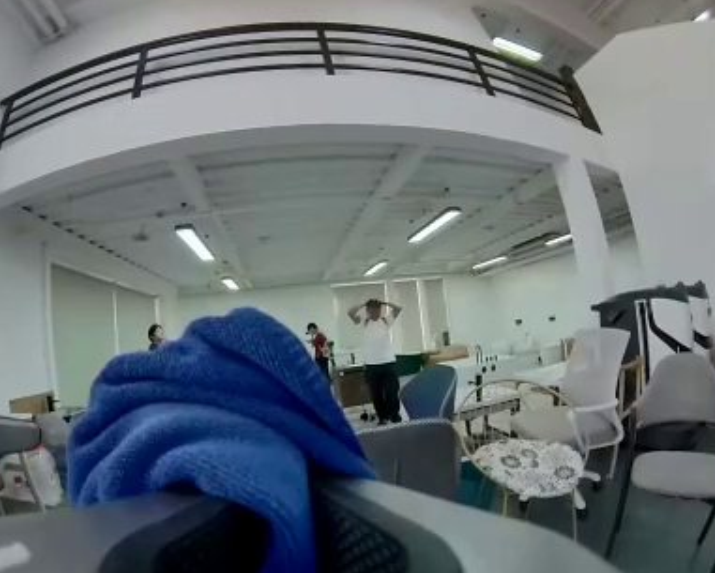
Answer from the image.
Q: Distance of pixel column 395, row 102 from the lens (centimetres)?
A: 195.9cm.
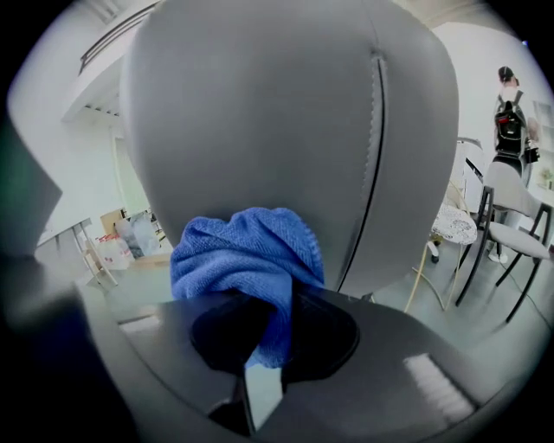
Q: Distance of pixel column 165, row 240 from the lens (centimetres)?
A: 244.2cm.
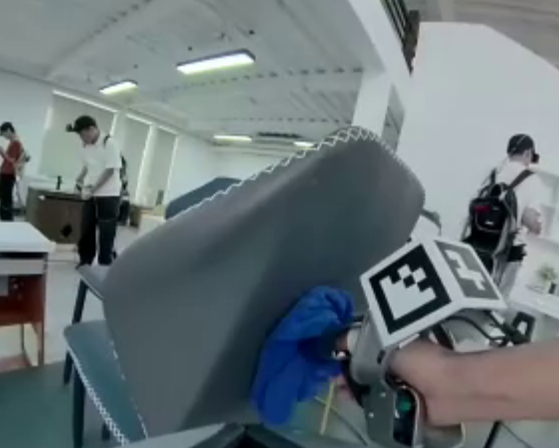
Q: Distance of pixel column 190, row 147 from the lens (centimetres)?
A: 554.0cm.
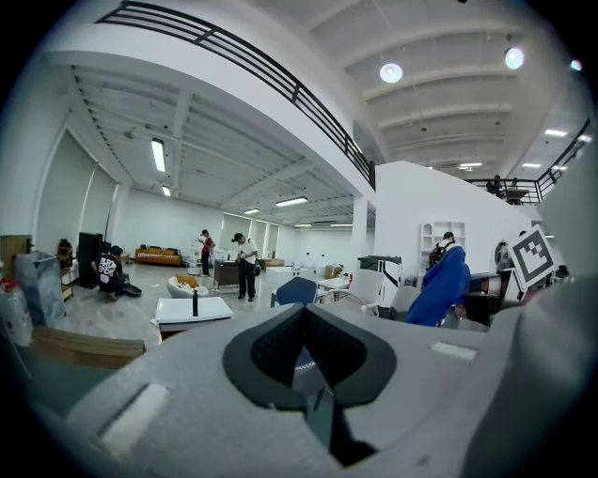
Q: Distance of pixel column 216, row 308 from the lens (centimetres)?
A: 109.0cm.
